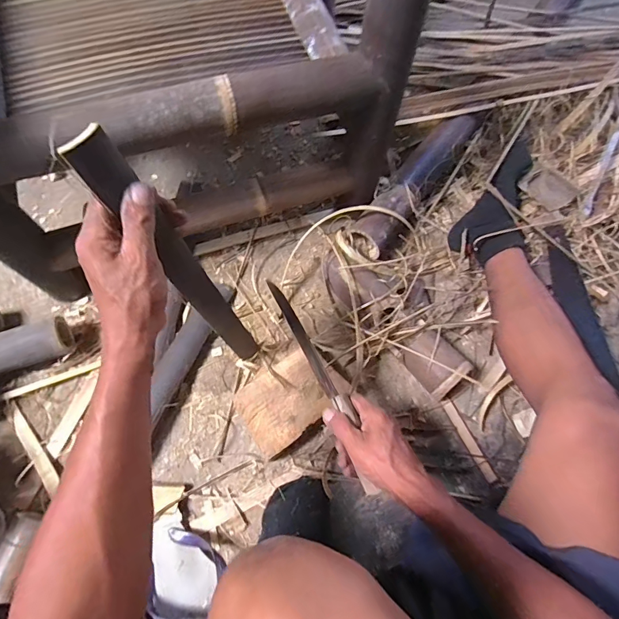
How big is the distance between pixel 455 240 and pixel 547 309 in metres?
0.232

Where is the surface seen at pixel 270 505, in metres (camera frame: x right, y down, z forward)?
(-0.057, 0.285, 0.600)

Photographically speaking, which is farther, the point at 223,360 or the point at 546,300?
the point at 223,360

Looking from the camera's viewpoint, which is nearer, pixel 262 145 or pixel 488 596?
pixel 488 596

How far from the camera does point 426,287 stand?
0.762 meters

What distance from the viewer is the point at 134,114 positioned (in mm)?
452

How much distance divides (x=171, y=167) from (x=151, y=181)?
0.167 ft

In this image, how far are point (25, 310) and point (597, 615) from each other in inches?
34.63

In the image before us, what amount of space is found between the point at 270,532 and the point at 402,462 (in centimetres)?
24.9

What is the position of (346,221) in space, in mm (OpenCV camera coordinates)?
(74, -177, 787)

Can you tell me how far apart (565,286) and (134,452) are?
0.728m

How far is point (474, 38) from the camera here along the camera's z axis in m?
0.862

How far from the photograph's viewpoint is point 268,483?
0.627 meters

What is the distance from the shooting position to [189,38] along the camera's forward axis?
0.553m

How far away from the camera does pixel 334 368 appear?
67.1cm

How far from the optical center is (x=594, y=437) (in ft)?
1.571

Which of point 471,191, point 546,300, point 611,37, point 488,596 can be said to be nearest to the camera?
point 488,596

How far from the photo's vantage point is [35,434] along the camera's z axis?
2.088ft

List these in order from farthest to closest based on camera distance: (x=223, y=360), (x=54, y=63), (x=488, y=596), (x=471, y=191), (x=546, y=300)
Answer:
(x=471, y=191) > (x=223, y=360) > (x=546, y=300) > (x=54, y=63) > (x=488, y=596)

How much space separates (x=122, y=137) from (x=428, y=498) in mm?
527

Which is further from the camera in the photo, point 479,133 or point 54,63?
point 479,133

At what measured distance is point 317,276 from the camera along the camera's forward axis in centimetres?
76.6

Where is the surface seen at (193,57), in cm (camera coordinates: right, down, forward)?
(-16.6, -36.1, 54.7)
